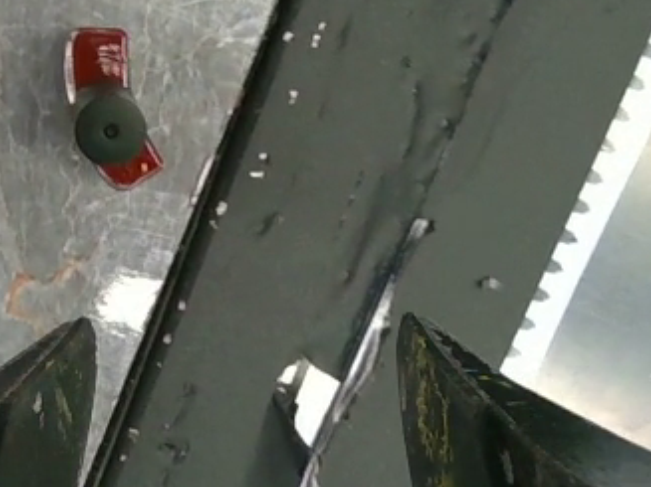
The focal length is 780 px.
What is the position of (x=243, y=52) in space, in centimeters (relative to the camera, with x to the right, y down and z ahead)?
(-2.4, -5.5, 22.2)

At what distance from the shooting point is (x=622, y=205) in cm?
27.4

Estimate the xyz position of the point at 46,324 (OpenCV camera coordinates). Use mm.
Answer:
(-82, 24, 224)

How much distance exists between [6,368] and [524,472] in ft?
0.25

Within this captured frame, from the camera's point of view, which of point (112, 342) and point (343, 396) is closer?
point (112, 342)

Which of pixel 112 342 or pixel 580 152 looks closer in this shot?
pixel 112 342

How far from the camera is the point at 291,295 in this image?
24.5cm

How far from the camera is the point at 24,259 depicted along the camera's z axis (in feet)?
0.71

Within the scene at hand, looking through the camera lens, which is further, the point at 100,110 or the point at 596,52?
the point at 596,52

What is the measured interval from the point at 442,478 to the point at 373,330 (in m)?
0.14

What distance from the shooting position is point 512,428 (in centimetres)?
9.5

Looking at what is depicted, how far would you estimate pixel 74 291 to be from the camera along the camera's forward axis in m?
0.22

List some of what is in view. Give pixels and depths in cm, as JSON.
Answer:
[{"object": "dark cap", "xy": [108, 130], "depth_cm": 15.3}, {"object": "black rail", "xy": [442, 120], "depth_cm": 24.5}]

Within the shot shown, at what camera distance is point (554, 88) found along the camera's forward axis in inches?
9.97

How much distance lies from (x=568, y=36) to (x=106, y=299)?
0.16 metres

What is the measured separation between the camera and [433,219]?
0.25m

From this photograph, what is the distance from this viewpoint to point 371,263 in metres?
0.25

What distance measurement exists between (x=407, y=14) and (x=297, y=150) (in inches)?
2.02
